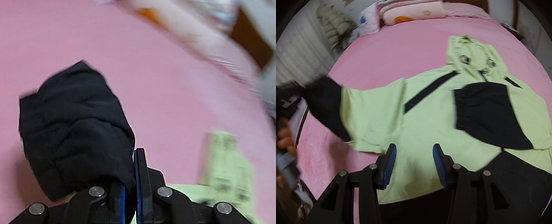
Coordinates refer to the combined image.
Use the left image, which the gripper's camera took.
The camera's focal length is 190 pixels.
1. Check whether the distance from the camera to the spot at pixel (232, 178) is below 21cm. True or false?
false
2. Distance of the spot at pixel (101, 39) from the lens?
Its depth is about 64.4cm.
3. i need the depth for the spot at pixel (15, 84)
Depth: 34.1cm.
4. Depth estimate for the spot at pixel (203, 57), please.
Maybe 112.9cm.
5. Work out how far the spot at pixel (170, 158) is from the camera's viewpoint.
Roughly 45.8cm from the viewpoint.
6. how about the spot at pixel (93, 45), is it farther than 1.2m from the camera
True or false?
false
